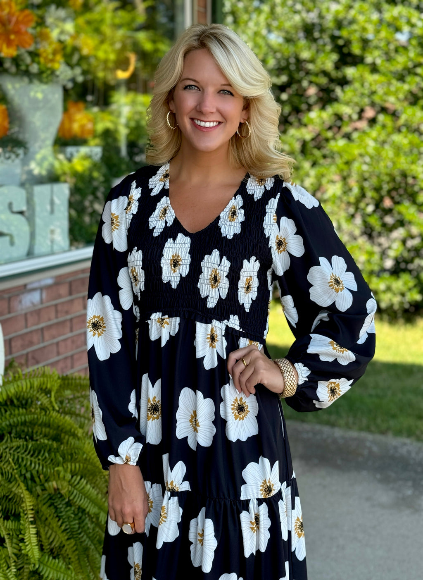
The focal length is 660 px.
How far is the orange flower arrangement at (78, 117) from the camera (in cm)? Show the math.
Edge pixels: (70, 100), (70, 139)
Actual size ≈ 24.9 cm
Size in the image = 139 - 100 = 39 px
Distance = focal length · actual size / size in the image = 660 · 24.9 / 39 = 421.4 cm
